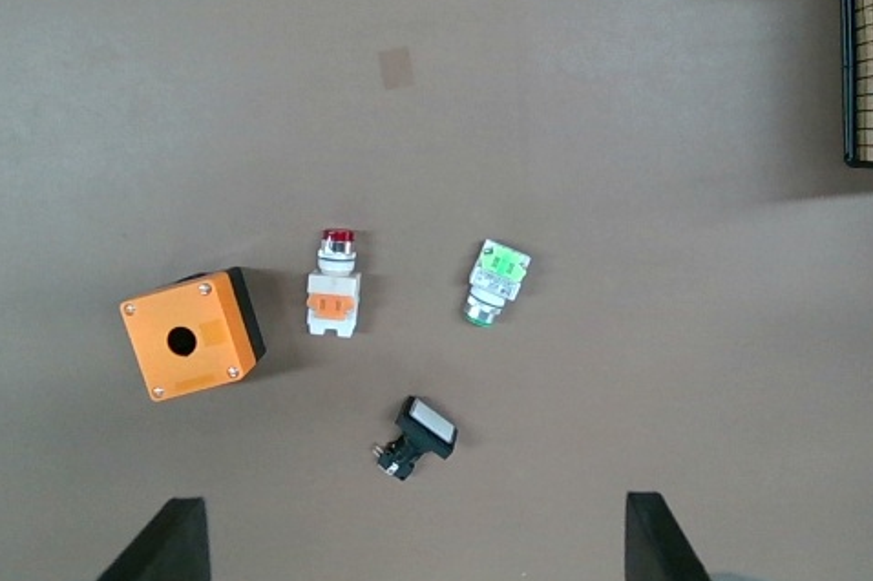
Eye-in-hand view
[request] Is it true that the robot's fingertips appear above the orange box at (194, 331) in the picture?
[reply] No.
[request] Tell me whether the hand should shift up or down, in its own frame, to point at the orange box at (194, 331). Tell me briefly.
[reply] Go down.
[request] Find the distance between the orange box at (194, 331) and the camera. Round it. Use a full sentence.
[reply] The range from the camera to the orange box is 51 cm.
